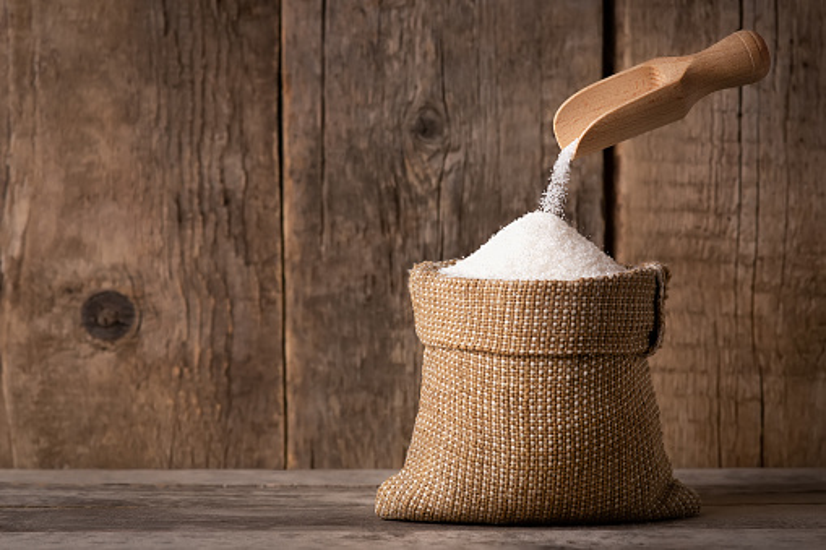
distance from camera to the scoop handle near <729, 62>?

62.9 centimeters.

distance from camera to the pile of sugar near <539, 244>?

61.6 centimeters.

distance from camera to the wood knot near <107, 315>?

74.4 centimeters.

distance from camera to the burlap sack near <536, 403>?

60.0 centimeters.

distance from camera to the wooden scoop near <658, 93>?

62.7 centimeters.

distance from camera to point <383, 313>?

74.2 centimeters.

